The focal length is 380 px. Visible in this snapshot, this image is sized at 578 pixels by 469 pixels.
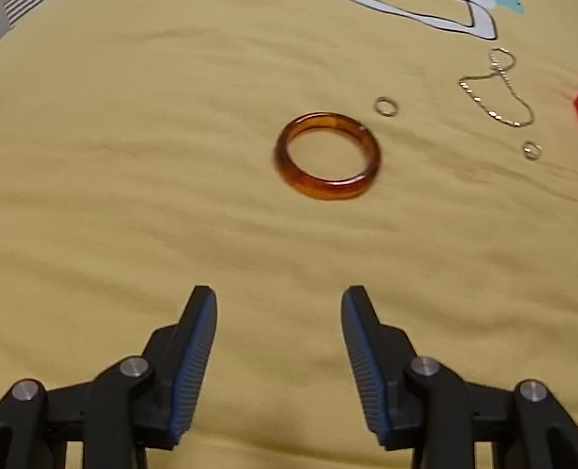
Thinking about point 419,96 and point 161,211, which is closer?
point 161,211

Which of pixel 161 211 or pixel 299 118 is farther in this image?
pixel 299 118

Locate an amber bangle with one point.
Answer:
(326, 165)

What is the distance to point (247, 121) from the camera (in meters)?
0.282

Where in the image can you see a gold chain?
[499, 92]

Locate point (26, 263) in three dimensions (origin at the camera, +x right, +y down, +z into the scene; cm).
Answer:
(-17.8, 2.5, 21.1)

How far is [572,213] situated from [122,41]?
0.485 meters

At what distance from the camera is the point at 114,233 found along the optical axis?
0.228 meters

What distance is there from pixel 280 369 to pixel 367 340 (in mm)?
115

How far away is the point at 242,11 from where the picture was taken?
1.248ft

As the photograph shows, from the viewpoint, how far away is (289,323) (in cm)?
20.9

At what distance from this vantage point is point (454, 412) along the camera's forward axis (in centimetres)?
6.6

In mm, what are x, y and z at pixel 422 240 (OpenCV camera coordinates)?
(89, 5, 239)

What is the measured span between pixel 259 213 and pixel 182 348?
0.161 meters

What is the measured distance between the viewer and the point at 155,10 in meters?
0.388

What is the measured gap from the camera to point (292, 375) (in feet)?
0.635

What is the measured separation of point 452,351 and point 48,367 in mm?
238

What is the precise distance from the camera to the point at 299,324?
8.21 inches

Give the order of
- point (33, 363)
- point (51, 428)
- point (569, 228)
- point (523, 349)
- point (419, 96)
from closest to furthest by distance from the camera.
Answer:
point (51, 428), point (33, 363), point (523, 349), point (569, 228), point (419, 96)
